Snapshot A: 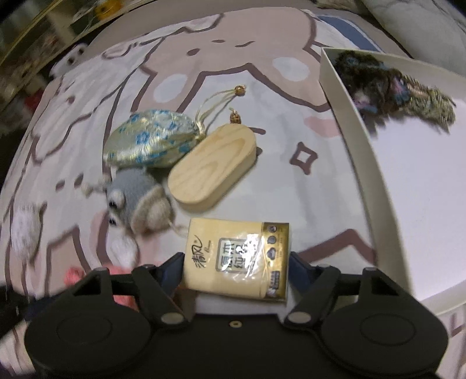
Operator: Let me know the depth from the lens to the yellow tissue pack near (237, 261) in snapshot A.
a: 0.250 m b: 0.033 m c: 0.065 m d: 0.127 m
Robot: d
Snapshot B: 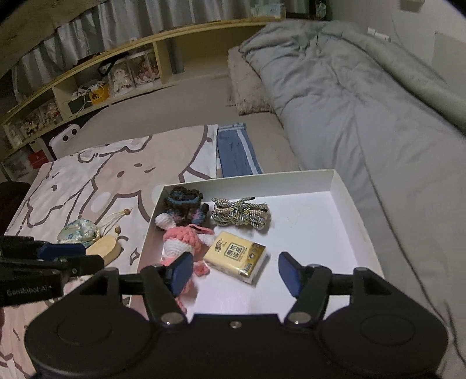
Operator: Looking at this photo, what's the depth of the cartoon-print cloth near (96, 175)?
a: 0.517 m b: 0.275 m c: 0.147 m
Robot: a
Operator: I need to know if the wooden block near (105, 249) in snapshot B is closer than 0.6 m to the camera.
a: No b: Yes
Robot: b
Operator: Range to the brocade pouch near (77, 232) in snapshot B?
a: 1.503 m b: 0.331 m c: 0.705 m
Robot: b
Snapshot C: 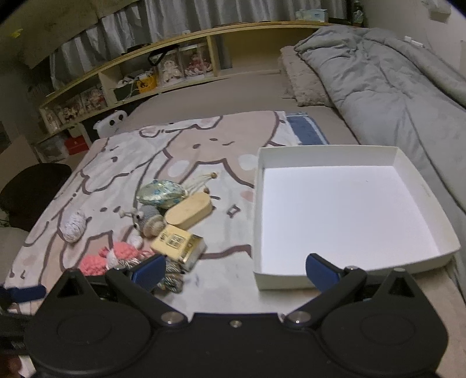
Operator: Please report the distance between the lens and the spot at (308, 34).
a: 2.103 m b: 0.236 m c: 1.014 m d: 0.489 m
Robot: c
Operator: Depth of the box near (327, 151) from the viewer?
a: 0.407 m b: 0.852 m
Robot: a
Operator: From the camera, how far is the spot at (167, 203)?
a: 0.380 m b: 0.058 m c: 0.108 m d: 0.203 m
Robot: a
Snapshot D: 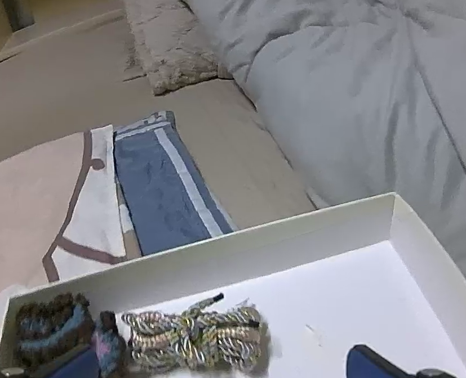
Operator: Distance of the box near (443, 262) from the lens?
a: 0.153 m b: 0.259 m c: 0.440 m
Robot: b
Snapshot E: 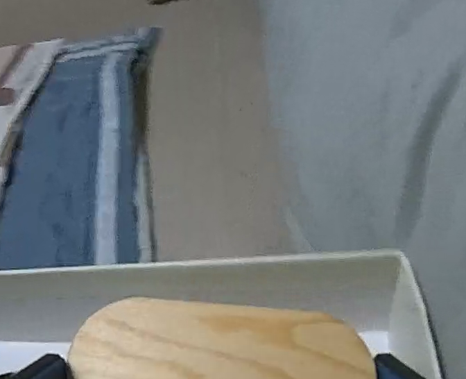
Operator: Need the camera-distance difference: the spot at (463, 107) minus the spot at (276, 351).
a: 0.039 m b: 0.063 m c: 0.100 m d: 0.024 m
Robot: b
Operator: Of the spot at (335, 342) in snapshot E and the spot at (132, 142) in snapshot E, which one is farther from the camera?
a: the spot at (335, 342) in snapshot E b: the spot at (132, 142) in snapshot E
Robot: b
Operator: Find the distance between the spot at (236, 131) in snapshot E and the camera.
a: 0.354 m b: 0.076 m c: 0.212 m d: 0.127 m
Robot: a
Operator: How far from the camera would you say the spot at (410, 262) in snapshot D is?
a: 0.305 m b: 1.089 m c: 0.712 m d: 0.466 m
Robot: a
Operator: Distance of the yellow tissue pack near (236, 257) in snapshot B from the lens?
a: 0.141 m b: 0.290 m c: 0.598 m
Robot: b
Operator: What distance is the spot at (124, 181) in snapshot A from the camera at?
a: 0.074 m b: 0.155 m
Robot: b
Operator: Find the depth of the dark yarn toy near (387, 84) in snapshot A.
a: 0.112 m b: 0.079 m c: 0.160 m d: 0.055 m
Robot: c
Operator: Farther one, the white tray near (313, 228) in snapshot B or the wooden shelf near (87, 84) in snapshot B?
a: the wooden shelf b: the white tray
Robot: a
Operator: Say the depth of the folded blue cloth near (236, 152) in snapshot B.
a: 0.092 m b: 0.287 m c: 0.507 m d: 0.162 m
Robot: c
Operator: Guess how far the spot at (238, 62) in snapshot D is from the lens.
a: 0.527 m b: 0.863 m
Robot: a
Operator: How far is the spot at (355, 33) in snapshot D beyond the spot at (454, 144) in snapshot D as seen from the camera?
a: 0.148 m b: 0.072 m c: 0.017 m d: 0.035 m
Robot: a
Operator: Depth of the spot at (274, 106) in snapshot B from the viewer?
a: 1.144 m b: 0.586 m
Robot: b
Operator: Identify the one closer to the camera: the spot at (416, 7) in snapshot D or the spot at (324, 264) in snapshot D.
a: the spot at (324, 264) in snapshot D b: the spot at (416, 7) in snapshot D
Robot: a
